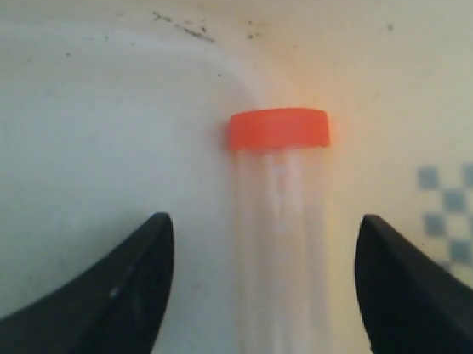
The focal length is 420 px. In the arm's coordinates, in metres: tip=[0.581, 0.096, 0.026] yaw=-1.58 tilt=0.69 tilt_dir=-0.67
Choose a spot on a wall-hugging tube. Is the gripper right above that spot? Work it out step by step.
Wall-hugging tube: pixel (284, 207)
Going straight down, the gripper lands at: (242, 237)
Gap right in the image: about 0.014 m
Gap up in the image: about 0.010 m
Image right, in the arm's axes = (cos(yaw), sin(yaw)) = (cos(-1.58), sin(-1.58)) = (-0.009, -1.000)
Image up, in the arm's axes = (-sin(yaw), cos(yaw)) = (1.000, -0.009)
Move = gap right * image right + gap up * image up = 0.014 * (-0.009, -1.000) + 0.010 * (1.000, -0.009) = (0.010, -0.014) m
Target = tip + move = (0.581, 0.096) + (0.010, -0.014) = (0.591, 0.082) m
Distance to move = sqrt(0.010^2 + (-0.014)^2) = 0.017 m
Lined up (within 0.02 m)? 0.017 < 0.02, so yes
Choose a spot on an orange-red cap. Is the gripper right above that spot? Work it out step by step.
Orange-red cap: pixel (265, 129)
Going straight down, the gripper lands at: (242, 237)
Gap right in the image: about 0.000 m
Gap up in the image: about 0.033 m
Image right, in the arm's axes = (cos(yaw), sin(yaw)) = (cos(-1.58), sin(-1.58)) = (-0.009, -1.000)
Image up, in the arm's axes = (-sin(yaw), cos(yaw)) = (1.000, -0.009)
Move = gap right * image right + gap up * image up = 0.000 * (-0.009, -1.000) + 0.033 * (1.000, -0.009) = (0.033, 0.000) m
Target = tip + move = (0.581, 0.096) + (0.033, 0.000) = (0.614, 0.096) m
Distance to move = sqrt(0.033^2 + 0.000^2) = 0.033 m
Lined up (within 0.02 m)? 0.033 >= 0.02, so no
